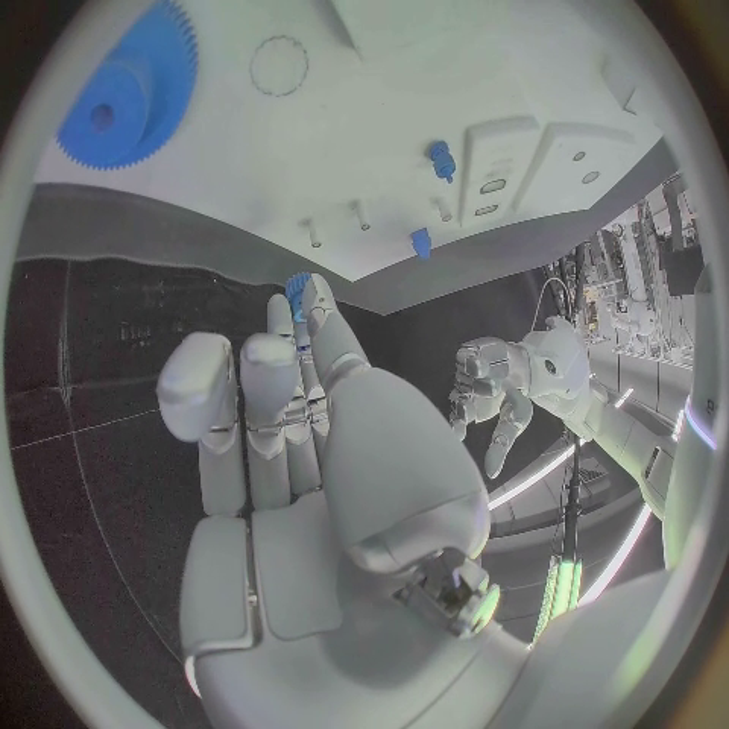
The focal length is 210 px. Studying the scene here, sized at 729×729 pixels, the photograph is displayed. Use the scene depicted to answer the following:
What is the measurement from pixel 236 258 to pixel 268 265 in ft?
0.125

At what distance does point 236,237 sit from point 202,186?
5.8 cm

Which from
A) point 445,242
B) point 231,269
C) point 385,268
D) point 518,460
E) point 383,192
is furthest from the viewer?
point 518,460

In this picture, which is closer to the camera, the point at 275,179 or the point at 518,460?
the point at 275,179

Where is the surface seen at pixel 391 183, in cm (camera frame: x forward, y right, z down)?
(12.8, 2.5, -10.7)

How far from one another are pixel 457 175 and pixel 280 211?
13.8 cm

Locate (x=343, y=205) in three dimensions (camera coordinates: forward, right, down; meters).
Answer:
(0.142, -0.010, -0.099)

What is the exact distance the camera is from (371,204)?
0.147 metres

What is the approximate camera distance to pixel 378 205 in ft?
0.497

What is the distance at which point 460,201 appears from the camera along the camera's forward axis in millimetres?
154

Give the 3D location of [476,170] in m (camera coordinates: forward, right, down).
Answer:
(0.110, 0.087, -0.114)

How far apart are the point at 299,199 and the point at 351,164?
41mm

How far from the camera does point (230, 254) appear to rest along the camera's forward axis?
0.501 feet

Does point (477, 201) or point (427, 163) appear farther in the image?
point (477, 201)

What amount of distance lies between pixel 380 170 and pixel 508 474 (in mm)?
1519

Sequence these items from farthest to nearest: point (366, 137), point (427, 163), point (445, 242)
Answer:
point (445, 242) → point (427, 163) → point (366, 137)

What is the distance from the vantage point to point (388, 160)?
10.6 centimetres

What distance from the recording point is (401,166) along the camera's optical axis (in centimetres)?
11.3

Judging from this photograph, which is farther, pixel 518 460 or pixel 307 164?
pixel 518 460

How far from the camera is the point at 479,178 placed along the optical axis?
11.7 centimetres

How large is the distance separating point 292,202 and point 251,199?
0.029 m

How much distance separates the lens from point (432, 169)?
118 millimetres

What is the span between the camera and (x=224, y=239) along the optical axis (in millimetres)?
131
